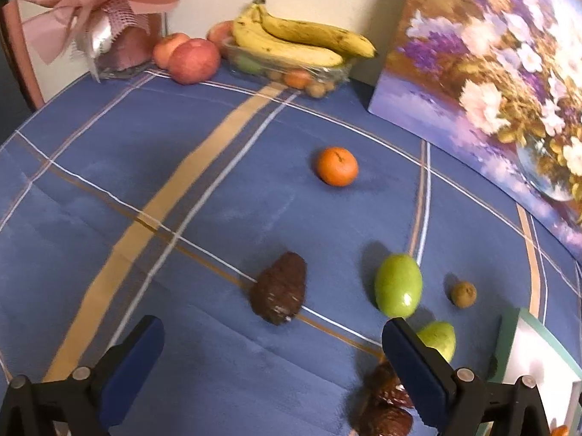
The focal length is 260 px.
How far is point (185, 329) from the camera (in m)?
0.177
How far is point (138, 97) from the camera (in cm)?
30.9
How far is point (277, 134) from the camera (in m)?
0.277
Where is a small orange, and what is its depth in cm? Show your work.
Location: (336, 165)
Endpoints: (318, 157), (356, 176)
Size in the image = √((356 - 318)² + (176 - 157)²) = 42 px
True size ≈ 4.0 cm
Depth = focal length × true size / size in the image = 260 × 4.0 / 42 = 24.8 cm
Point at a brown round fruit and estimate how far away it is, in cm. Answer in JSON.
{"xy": [463, 295], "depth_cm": 18.7}
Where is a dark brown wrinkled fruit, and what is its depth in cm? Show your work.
Location: (277, 295)
Endpoints: (260, 274), (303, 300)
Size in the image = √((303 - 260)² + (300 - 274)²) = 50 px
True size ≈ 3.4 cm
Depth = focal length × true size / size in the image = 260 × 3.4 / 50 = 17.7 cm
